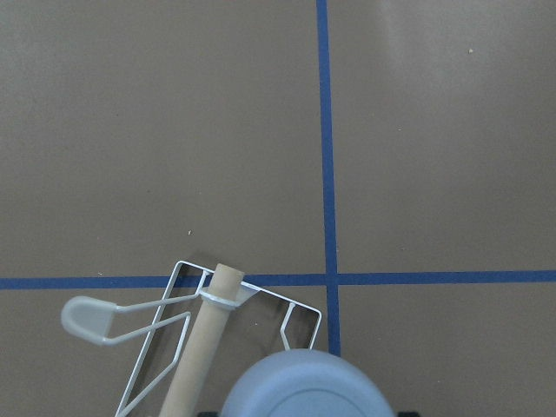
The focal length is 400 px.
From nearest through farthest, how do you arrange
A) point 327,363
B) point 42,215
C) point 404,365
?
point 327,363
point 404,365
point 42,215

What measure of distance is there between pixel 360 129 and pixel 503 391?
10.06 inches

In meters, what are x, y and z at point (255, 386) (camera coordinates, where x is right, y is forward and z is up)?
(-0.009, 0.165, -0.072)

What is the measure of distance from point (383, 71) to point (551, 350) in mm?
285

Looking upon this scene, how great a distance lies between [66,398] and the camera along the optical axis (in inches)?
13.57

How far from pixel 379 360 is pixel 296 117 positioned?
228mm

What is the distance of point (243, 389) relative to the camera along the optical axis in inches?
6.58

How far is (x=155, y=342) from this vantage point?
34.7cm

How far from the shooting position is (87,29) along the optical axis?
0.399 meters

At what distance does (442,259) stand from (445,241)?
16mm

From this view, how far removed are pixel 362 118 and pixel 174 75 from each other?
185 millimetres

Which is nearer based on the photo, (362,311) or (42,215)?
(362,311)

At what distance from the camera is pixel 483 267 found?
0.351 m

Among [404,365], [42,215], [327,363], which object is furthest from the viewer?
[42,215]

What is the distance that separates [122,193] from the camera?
0.371m

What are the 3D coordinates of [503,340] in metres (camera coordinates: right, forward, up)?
(0.191, 0.341, -0.110)

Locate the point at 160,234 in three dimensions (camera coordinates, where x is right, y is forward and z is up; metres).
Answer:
(-0.106, 0.364, -0.022)

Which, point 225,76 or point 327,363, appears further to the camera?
point 225,76

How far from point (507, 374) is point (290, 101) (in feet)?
0.998

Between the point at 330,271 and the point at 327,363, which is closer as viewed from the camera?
the point at 327,363

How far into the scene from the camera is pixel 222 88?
38.4 cm

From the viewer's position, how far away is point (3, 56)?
0.397 meters

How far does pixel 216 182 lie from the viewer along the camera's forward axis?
1.214 feet
